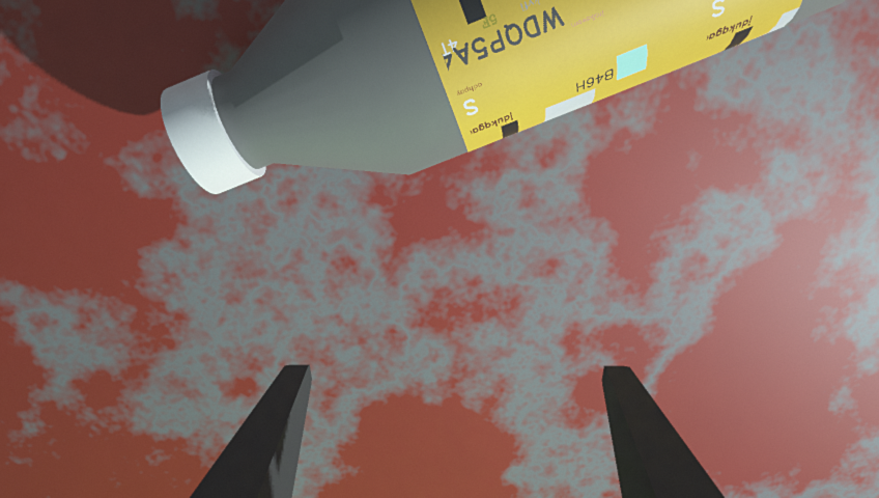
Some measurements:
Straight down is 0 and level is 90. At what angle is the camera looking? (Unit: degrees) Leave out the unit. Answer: 25
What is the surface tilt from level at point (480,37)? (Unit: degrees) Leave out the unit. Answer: 2
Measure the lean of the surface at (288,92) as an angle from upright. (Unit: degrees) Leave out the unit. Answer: 60
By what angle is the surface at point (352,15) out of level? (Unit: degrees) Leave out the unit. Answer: 31
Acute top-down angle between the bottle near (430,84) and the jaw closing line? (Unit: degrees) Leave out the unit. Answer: 21
